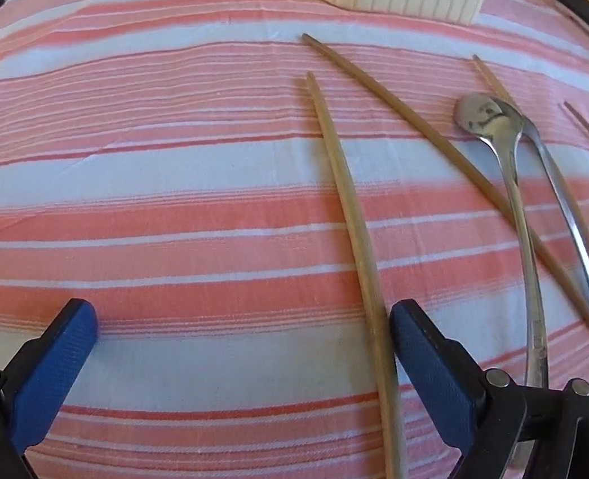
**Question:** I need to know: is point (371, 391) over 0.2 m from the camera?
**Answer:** No

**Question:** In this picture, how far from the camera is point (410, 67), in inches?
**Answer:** Roughly 7.6 in

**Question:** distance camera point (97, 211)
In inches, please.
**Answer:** Roughly 4.8 in

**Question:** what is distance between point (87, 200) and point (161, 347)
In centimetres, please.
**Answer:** Roughly 6.9 cm

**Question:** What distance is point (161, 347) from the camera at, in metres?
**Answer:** Roughly 0.104 m

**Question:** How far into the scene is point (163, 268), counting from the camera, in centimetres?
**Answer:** Roughly 11.6 cm

